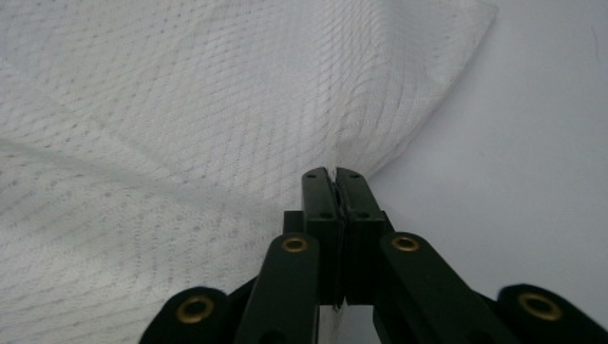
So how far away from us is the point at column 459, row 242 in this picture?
The camera is 12.4 centimetres from the point at column 459, row 242.
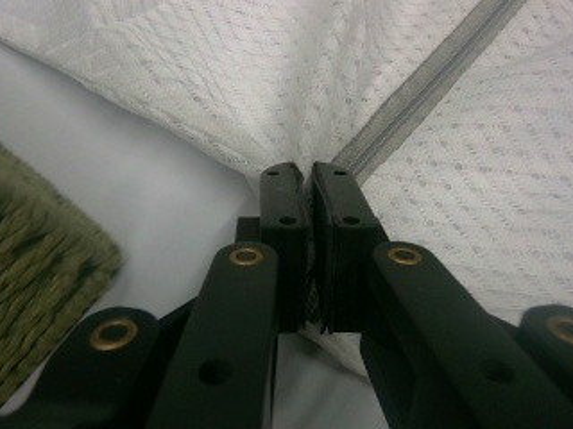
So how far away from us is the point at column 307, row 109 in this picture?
The camera is 12.4 centimetres from the point at column 307, row 109.
